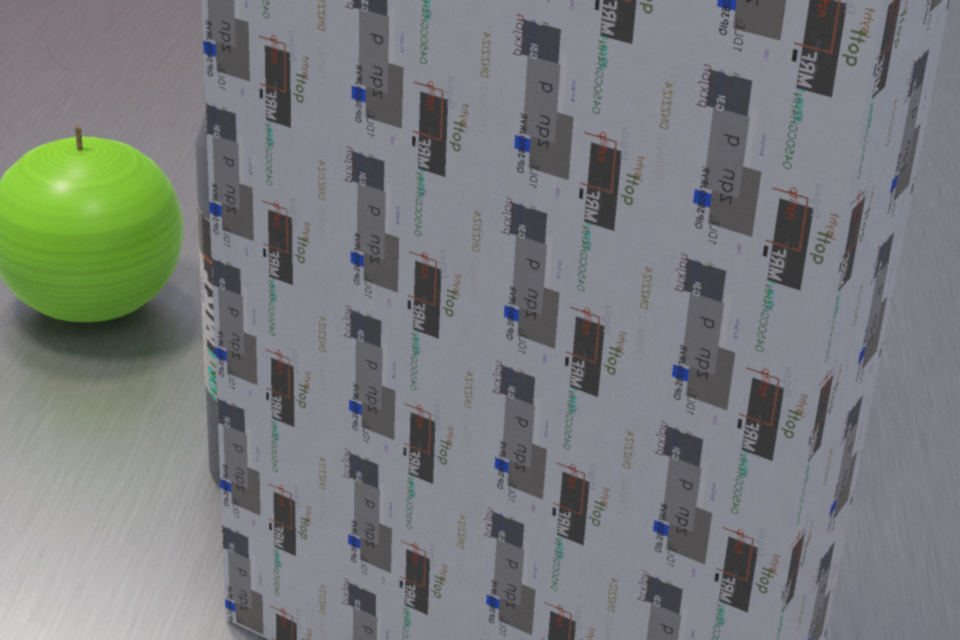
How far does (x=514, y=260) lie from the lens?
46.8 centimetres

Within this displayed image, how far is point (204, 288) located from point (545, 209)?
209 millimetres

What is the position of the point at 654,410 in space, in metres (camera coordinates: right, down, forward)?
(0.046, 0.024, 0.464)

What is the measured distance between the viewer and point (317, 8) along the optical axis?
466 mm

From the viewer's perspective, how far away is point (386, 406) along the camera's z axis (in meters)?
0.52

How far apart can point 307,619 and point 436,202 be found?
0.17 m

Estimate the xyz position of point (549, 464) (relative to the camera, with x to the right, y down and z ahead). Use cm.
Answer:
(2.0, 4.1, 49.3)

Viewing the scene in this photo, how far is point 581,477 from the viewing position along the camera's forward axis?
48.8 centimetres

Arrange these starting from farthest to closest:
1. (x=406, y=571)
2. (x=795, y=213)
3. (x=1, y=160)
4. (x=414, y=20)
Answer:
(x=1, y=160), (x=406, y=571), (x=414, y=20), (x=795, y=213)

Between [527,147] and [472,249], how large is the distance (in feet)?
0.12

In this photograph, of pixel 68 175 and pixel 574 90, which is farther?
pixel 68 175

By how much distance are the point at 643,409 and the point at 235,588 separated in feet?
0.63

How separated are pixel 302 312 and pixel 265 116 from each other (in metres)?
0.06

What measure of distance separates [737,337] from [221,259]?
0.552 ft

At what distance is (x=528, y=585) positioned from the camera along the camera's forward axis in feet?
1.70

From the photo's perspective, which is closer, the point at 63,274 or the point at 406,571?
the point at 406,571

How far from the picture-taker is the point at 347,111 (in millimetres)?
476

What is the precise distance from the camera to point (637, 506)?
0.48 m

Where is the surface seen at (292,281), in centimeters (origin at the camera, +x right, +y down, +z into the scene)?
(-5.5, -1.1, 51.5)

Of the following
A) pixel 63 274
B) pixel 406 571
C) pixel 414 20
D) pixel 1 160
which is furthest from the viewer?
pixel 1 160

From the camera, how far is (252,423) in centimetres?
55.2

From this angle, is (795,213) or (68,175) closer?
(795,213)

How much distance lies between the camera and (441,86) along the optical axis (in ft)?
1.49
